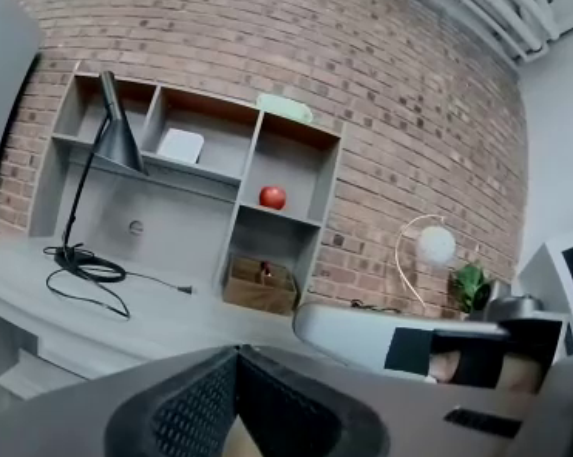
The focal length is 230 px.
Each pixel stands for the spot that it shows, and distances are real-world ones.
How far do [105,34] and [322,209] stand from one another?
3.566 ft

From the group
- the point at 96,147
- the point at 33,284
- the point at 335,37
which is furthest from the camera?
the point at 335,37

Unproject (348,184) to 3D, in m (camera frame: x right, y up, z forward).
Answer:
(0.229, 0.160, 0.861)

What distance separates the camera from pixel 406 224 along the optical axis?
934 millimetres

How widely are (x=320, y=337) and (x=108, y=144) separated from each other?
57.4 centimetres

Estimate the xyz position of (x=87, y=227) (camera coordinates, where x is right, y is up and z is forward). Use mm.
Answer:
(-657, 4, 599)

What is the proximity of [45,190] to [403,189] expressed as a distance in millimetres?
1292

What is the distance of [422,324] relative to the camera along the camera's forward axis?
0.087 m

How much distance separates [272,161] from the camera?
77.2 centimetres

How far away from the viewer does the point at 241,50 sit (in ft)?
2.440

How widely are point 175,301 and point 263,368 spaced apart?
47.1 centimetres

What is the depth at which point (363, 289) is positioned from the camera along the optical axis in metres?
0.891

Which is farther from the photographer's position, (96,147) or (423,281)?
(423,281)

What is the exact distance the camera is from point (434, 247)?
72.7cm

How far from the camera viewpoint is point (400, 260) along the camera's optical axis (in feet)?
3.063

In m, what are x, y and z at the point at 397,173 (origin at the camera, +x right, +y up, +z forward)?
(0.452, 0.217, 0.921)

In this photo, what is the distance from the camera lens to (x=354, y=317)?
10.1cm

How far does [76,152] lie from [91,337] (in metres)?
0.686

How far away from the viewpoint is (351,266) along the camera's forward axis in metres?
0.873

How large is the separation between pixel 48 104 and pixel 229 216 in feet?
2.838

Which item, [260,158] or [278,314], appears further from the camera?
[260,158]

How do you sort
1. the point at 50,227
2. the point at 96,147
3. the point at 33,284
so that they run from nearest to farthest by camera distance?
1. the point at 33,284
2. the point at 96,147
3. the point at 50,227

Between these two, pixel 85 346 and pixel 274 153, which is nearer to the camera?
pixel 85 346
